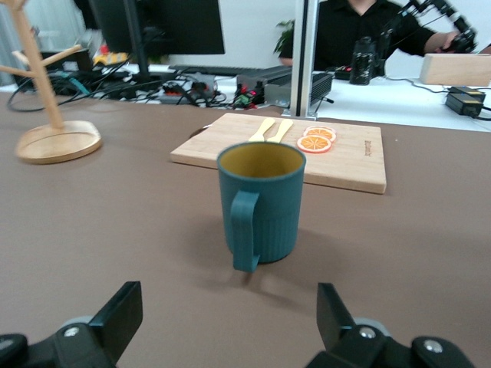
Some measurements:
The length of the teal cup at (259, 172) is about 4.7 in.
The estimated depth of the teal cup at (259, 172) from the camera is 12.4 in.
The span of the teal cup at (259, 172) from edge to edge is 2.8 in.
